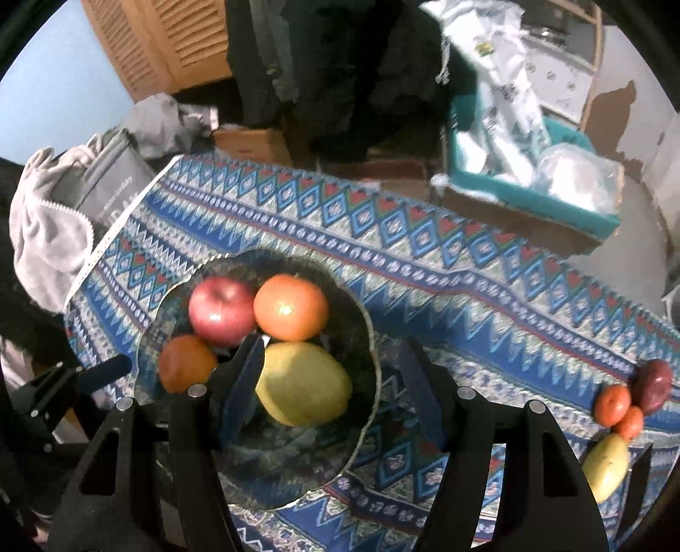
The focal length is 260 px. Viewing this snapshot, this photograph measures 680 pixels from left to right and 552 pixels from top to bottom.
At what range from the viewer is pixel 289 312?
0.673 feet

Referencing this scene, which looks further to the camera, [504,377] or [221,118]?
[221,118]

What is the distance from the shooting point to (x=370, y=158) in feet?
2.270

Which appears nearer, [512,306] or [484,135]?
[512,306]

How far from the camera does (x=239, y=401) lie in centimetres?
8.1

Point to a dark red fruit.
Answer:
[652,384]

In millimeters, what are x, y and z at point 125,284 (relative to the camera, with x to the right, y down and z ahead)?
(-321, 15, 322)

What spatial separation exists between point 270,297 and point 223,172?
0.902ft

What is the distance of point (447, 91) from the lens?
359mm

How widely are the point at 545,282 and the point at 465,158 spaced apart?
278 millimetres

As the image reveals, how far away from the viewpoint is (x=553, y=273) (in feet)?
0.656

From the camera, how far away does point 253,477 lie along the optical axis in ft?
0.595

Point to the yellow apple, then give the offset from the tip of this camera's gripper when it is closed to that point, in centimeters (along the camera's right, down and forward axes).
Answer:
[304, 384], offset (-1.8, 4.2, 4.5)

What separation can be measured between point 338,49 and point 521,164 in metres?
0.361

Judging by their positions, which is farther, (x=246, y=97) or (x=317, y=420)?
(x=246, y=97)

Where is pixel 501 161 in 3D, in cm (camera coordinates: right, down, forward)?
(29.2, -19.2, 34.1)

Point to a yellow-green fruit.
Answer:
(605, 465)

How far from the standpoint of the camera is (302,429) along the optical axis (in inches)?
8.08

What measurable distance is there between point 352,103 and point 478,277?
40.6 cm

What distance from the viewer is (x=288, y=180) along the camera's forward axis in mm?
329
